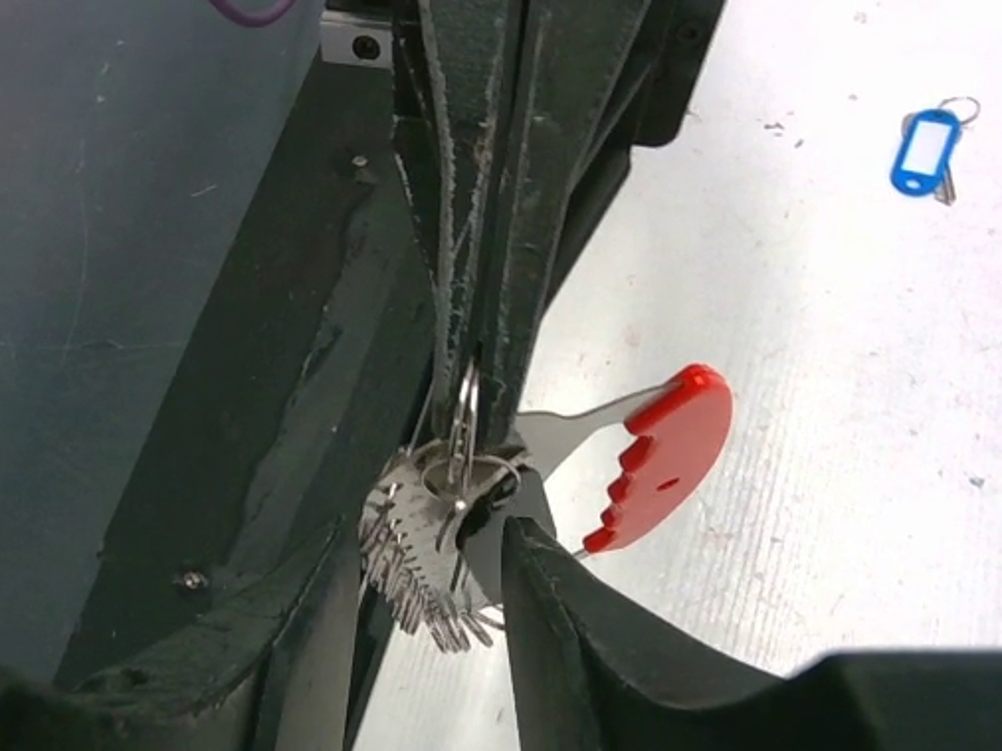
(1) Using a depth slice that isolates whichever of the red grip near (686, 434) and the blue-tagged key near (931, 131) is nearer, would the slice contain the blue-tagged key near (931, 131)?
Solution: no
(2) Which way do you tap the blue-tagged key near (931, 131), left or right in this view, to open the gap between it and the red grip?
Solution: right
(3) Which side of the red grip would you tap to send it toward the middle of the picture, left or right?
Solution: right
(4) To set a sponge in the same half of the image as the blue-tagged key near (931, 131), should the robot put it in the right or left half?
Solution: right
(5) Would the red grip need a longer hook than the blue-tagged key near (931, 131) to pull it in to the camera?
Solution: no
